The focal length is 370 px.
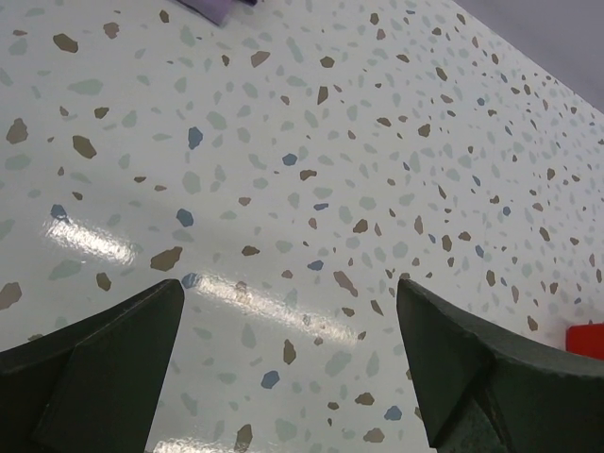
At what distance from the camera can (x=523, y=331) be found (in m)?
0.418

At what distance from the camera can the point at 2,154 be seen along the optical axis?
256 mm

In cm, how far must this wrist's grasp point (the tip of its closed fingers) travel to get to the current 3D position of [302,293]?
17.5

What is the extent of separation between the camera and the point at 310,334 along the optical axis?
314 millimetres

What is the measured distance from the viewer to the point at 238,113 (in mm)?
342

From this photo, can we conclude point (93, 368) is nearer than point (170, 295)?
Yes

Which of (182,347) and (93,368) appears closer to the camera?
(93,368)

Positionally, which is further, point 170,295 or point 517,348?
point 170,295

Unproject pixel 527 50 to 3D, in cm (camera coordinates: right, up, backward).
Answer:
(35.4, 28.9, -58.8)

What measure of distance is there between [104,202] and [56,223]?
3.4cm

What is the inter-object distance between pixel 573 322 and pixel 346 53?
433mm

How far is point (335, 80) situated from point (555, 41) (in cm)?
43.4

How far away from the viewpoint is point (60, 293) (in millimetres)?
249

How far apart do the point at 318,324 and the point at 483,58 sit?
46.2 centimetres

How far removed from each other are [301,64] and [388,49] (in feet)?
0.431

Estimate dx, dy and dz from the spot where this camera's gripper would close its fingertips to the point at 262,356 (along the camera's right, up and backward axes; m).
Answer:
(-0.028, -0.077, -0.145)

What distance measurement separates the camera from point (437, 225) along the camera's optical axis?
1.334ft

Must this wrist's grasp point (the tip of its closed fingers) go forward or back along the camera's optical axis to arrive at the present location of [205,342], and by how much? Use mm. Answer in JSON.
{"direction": "forward", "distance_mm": 130}

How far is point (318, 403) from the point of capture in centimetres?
30.1

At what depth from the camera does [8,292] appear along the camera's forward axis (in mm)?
237

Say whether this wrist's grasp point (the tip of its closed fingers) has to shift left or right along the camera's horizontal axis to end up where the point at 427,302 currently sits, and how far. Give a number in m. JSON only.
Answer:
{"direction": "right", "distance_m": 0.046}

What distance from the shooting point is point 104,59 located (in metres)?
0.304

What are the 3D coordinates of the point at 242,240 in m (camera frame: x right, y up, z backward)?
(-0.056, -0.009, -0.311)

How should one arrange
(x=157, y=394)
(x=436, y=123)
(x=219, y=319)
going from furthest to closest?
(x=436, y=123) > (x=219, y=319) > (x=157, y=394)

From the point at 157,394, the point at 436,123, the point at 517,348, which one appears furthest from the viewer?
the point at 436,123

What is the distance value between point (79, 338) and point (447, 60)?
53.7 centimetres

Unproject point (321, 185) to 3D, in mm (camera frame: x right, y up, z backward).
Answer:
(13, 43, -358)
